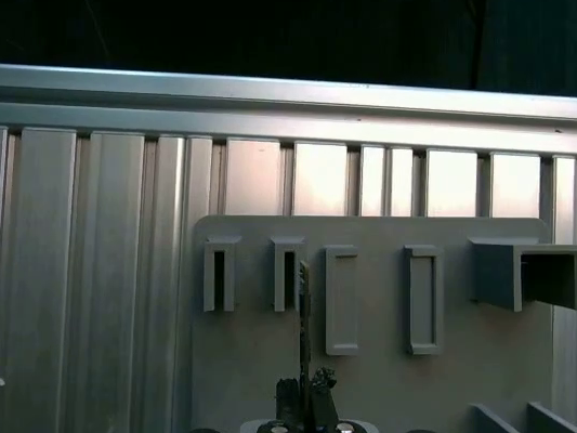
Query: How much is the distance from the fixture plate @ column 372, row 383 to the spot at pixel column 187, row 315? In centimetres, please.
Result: 11.2
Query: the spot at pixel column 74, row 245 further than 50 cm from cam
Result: Nope
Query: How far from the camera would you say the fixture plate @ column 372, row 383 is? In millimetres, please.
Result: 244
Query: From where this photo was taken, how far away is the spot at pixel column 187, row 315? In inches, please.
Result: 9.6
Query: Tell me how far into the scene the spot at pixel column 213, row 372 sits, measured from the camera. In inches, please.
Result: 9.4
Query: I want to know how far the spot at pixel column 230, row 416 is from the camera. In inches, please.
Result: 9.4
